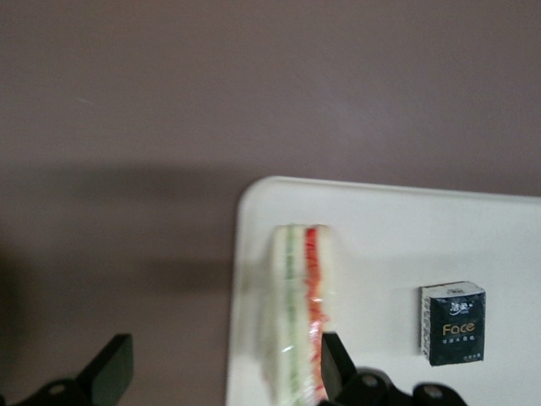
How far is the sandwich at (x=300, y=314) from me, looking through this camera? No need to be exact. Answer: roughly 29 cm
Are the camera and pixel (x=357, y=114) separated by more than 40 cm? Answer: no
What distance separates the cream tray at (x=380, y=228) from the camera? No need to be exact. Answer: roughly 31 cm
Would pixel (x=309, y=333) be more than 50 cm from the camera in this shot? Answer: no
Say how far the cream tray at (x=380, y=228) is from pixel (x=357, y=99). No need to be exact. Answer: roughly 12 cm
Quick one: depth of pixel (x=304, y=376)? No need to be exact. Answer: roughly 27 cm
